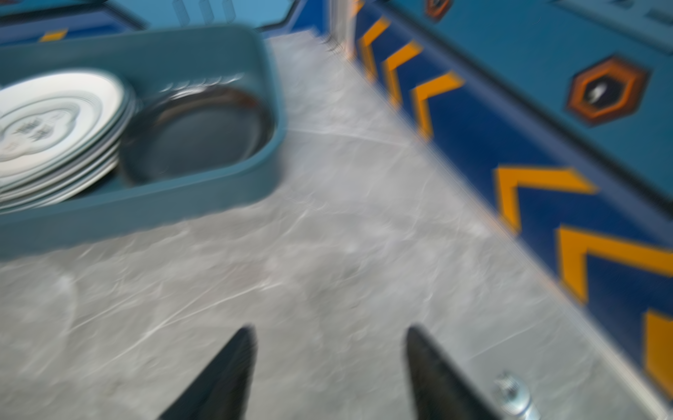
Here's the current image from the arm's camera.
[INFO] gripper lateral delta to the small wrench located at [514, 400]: right by 5.2 inches
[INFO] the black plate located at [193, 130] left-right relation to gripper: left
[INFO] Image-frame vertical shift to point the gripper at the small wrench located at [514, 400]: down
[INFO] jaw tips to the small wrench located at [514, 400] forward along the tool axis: 1.0 inches
